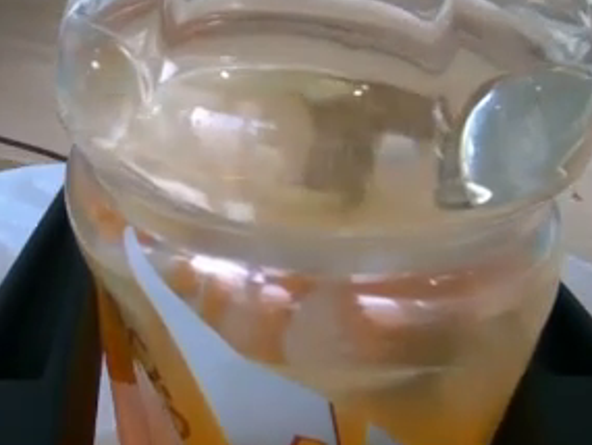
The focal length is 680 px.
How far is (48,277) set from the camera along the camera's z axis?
9.4cm

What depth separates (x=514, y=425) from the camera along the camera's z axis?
84 millimetres

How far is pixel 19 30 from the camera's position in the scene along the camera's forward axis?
0.386 meters

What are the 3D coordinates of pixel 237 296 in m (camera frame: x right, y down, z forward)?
(-0.007, 0.008, 0.077)

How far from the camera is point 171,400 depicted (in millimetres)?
86

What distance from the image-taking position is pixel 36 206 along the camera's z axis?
156mm

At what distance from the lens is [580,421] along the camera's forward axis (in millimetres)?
79

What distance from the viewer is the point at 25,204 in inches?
6.07

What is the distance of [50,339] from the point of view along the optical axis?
86 millimetres

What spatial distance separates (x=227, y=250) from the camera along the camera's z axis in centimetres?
7.7

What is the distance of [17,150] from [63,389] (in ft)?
1.302

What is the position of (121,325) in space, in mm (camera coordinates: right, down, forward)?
(-23, 14, 90)

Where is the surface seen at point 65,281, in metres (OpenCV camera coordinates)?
(-0.033, 0.008, 0.093)
